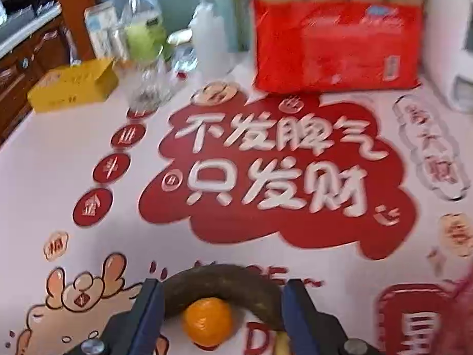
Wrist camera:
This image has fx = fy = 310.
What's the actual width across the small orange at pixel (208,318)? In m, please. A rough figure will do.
roughly 0.04 m
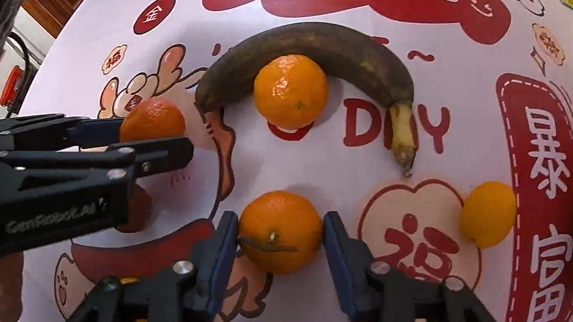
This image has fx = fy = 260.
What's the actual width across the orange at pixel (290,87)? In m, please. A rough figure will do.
roughly 0.04 m
